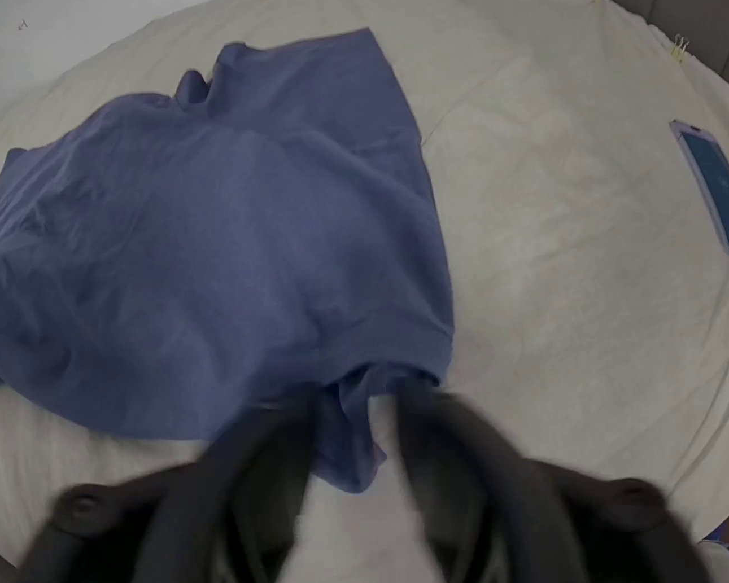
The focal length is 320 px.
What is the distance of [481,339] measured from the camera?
15.0cm

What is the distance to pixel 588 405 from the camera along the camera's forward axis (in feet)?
0.424

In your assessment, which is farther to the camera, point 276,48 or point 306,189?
point 276,48

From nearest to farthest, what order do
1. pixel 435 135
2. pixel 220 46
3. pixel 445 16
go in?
pixel 435 135 → pixel 445 16 → pixel 220 46

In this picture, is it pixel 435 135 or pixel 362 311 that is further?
pixel 435 135

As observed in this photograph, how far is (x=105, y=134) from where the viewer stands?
26.1 cm

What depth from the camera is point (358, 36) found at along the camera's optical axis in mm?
264

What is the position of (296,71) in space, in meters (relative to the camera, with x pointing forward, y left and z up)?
(0.264, 0.069, 0.217)

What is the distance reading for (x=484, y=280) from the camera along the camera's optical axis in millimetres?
160

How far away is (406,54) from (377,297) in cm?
23.7

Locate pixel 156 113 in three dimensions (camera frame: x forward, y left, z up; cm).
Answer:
(26.7, 23.2, 18.7)

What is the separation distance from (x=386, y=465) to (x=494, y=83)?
287 mm

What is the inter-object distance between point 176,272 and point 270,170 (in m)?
0.106

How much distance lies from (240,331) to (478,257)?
145mm

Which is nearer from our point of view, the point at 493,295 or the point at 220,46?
the point at 493,295

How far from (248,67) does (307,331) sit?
0.326 metres

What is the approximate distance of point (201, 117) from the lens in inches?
10.61

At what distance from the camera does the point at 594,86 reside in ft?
0.682

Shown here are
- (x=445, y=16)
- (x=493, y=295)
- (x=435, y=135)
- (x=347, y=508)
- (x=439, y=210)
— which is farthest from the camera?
(x=445, y=16)

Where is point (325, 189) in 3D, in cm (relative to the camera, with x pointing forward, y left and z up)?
(21.8, 2.8, 7.2)

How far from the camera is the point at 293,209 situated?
0.213 m

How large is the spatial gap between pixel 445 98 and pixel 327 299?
18.0 cm

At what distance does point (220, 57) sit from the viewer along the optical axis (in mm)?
306
